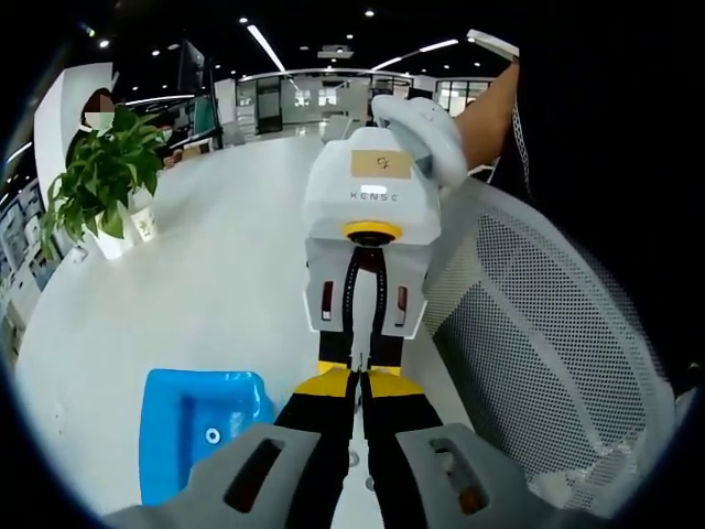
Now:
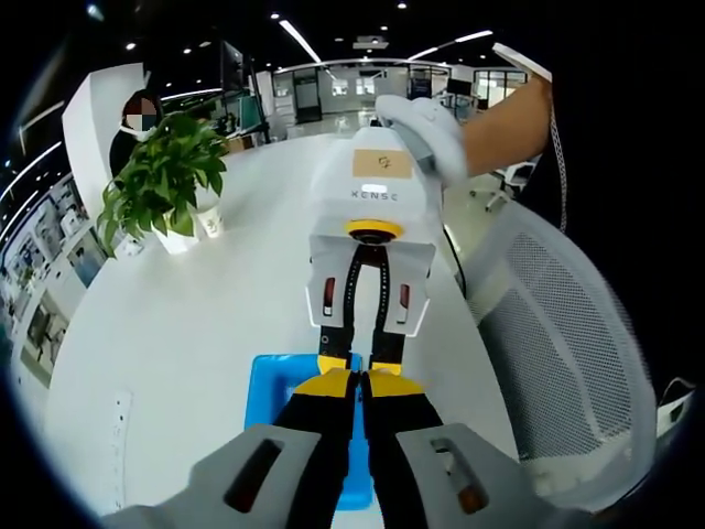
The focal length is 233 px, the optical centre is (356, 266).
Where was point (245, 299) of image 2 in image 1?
[162, 306]
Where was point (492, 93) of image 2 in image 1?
[454, 102]
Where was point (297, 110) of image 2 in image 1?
[259, 120]
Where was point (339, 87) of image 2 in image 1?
[302, 98]
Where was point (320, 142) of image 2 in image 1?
[271, 147]
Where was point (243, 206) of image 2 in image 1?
[181, 209]
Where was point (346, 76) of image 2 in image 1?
[309, 86]
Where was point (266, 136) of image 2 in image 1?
[219, 141]
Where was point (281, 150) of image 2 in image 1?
[232, 155]
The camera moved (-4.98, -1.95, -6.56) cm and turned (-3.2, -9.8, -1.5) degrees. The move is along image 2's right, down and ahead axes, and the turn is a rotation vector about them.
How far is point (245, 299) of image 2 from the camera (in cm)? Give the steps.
Match in image 1: (162, 306)
Lens distortion: too large to triangulate
Depth ≈ 36.4 cm
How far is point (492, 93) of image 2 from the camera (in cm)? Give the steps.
Match in image 1: (454, 102)
Lens distortion: too large to triangulate
Depth ≈ 361.0 cm
